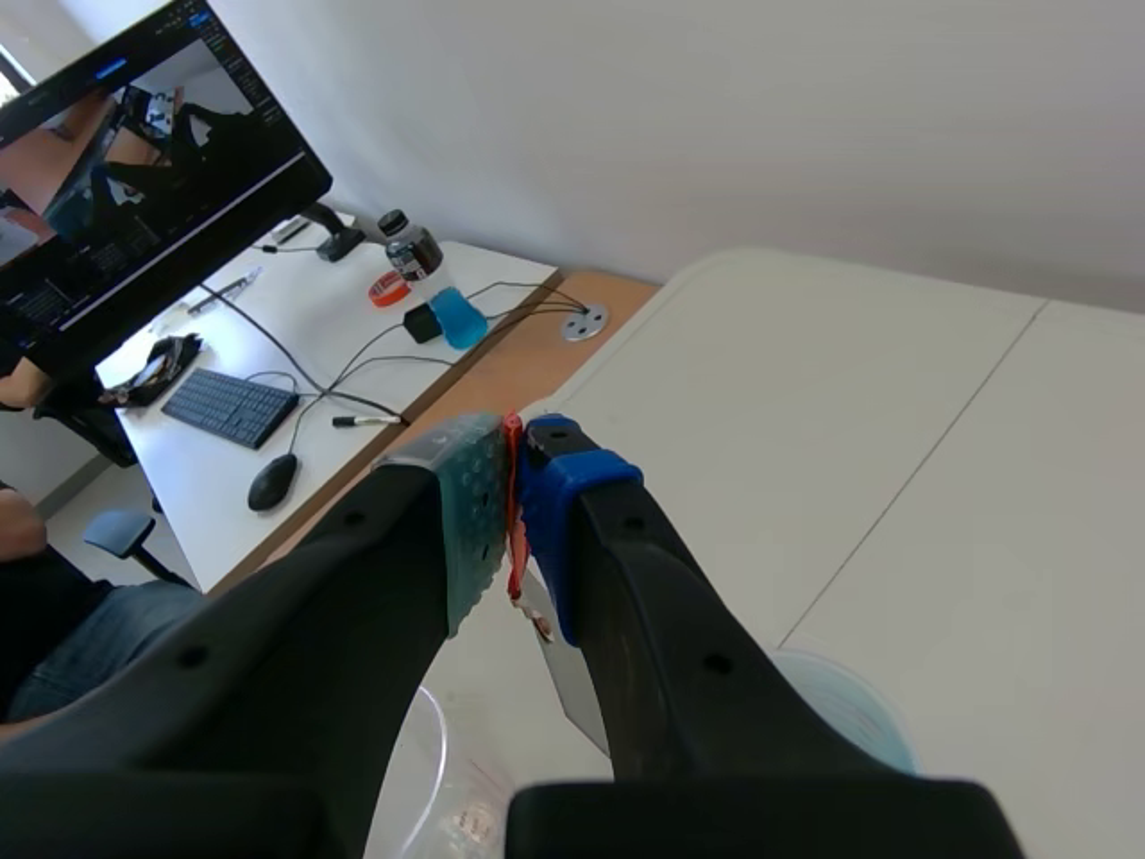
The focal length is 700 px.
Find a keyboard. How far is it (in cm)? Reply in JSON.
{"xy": [240, 410], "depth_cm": 120.6}
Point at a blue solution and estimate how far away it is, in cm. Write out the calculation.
Position in the image: (462, 323)
Endpoints: (442, 292), (475, 343)
Apparent span = sqrt((475 - 442)^2 + (343 - 292)^2) = 61 px
Real span ≈ 9.1 cm
Distance = focal length * real span / apparent span = 700 * 9.1 / 61 = 104.4 cm
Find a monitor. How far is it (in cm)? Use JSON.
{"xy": [152, 156], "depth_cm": 115.8}
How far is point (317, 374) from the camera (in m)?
1.20
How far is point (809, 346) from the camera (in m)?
0.49
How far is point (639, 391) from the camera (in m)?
0.53
